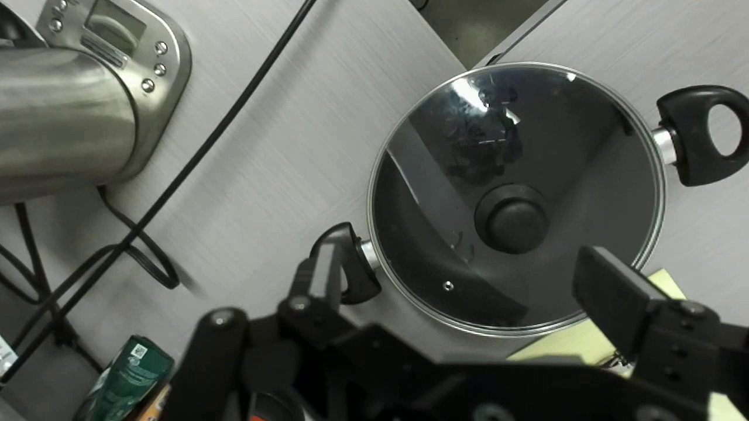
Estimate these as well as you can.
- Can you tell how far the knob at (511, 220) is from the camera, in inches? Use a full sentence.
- The knob at (511, 220) appears at a camera distance of 13.6 in.
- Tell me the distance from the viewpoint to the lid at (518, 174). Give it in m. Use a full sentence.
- Seen from the camera, the lid at (518, 174) lies at a depth of 0.411 m.
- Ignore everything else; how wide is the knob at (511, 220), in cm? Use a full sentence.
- The knob at (511, 220) is approximately 5.9 cm in width.
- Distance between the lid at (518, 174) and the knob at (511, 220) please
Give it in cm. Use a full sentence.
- As the crow flies, the lid at (518, 174) to the knob at (511, 220) is 8.4 cm.
